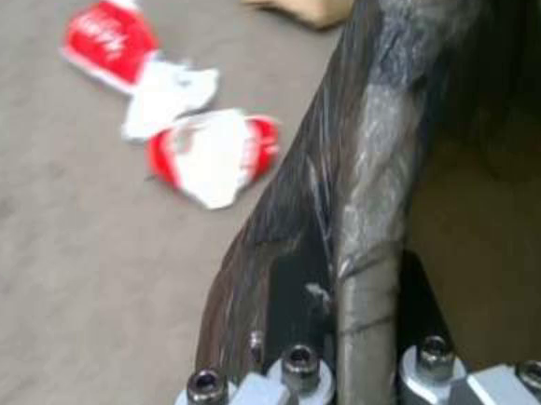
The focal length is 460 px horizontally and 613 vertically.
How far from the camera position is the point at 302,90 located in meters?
0.678

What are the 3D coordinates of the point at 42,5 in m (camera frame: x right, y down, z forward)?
(-0.383, -0.248, 0.794)

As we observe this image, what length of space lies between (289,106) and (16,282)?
383 millimetres

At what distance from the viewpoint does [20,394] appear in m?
0.421

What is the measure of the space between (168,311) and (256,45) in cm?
39.1

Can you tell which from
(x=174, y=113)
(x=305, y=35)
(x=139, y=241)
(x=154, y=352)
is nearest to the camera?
(x=154, y=352)

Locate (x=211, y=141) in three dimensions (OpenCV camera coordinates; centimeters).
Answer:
(-7.2, -5.5, 57.0)

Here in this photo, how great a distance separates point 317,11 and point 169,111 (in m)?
0.276

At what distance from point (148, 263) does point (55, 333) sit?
10.7cm

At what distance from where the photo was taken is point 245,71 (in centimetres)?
70.5

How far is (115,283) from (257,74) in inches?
13.03

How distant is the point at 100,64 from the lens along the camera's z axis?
0.660 meters

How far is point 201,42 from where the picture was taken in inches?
29.25

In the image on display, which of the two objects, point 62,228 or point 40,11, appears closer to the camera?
point 62,228

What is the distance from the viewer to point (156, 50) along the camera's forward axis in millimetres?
701

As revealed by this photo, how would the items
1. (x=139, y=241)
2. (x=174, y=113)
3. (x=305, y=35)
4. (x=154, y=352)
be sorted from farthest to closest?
1. (x=305, y=35)
2. (x=174, y=113)
3. (x=139, y=241)
4. (x=154, y=352)

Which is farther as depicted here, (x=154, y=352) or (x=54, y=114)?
(x=54, y=114)

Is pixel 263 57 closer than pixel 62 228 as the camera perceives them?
No

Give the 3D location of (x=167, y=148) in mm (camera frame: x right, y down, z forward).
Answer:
(-125, -48, 566)

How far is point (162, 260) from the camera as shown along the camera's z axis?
0.509 m

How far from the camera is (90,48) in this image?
26.18 inches

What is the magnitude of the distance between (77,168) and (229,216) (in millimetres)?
205

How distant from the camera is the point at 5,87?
2.213ft
